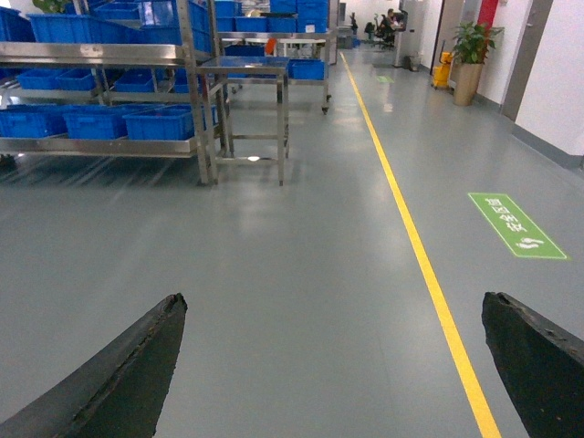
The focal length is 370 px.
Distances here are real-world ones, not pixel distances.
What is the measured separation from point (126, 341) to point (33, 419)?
2.0cm

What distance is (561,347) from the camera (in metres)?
0.077

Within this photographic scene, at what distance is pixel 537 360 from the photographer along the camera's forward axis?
8.0cm

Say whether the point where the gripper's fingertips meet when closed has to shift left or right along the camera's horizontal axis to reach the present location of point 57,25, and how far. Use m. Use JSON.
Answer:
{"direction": "left", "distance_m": 1.329}

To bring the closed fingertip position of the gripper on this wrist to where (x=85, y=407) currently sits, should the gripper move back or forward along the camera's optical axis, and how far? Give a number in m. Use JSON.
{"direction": "back", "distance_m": 0.040}

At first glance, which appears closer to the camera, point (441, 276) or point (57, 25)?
point (441, 276)

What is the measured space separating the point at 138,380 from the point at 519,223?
2.466 metres

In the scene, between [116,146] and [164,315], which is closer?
[164,315]

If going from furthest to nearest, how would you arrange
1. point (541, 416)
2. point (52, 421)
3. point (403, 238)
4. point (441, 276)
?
point (403, 238), point (441, 276), point (541, 416), point (52, 421)

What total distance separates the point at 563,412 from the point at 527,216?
99.69 inches

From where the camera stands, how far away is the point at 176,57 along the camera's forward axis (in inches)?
79.50

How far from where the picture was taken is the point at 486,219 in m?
2.186

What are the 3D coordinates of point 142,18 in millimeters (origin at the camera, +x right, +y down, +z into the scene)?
(-998, -1332, 2341)

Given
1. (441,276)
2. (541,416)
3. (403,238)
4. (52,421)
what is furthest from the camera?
(403,238)

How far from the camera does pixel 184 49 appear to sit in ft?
6.848

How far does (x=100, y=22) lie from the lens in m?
2.112

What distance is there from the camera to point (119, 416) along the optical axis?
0.069 meters

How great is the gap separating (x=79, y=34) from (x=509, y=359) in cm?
255.1

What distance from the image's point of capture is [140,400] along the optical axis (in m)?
0.076

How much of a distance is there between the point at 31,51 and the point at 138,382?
2.602 metres

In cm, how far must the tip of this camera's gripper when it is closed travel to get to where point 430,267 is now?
178.4

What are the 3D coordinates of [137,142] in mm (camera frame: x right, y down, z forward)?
(-994, -515, 2257)

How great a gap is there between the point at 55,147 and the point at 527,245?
283.4 cm

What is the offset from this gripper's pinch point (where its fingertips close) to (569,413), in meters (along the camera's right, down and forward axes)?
(0.045, 0.014, -0.029)

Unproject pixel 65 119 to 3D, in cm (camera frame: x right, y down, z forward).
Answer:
(-145.6, -66.3, 227.9)

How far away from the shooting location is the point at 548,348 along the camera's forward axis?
7.8 centimetres
